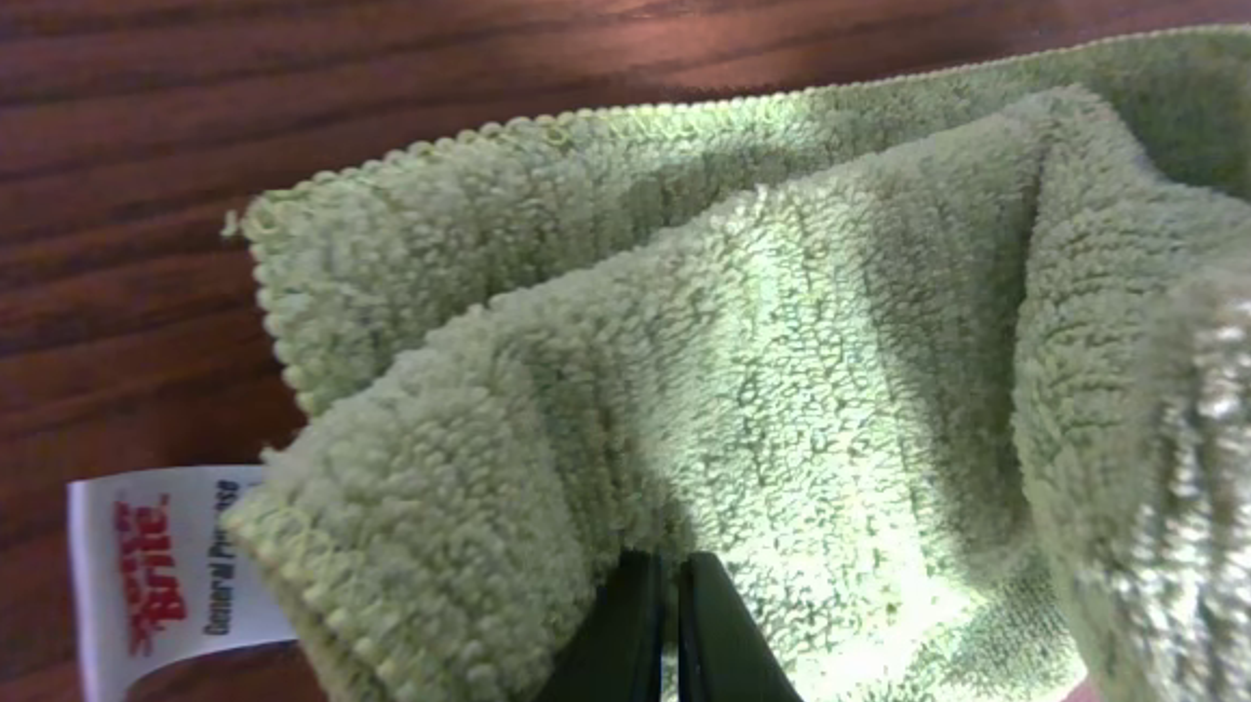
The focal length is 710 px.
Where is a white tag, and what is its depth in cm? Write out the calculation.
Position in the image: (171, 597)
Edges: (154, 472), (187, 657)
Span in the image = √((187 − 154)² + (657 − 472)²) = 188 px
Real span ≈ 2.1 cm
Distance from the camera = focal length × real span ÷ span in the image = 710 × 2.1 ÷ 188 = 7.9 cm
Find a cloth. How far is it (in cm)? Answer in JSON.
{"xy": [891, 338], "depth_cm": 10.0}
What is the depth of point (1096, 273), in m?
0.087
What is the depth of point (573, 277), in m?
0.083
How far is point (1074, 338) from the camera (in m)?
0.084
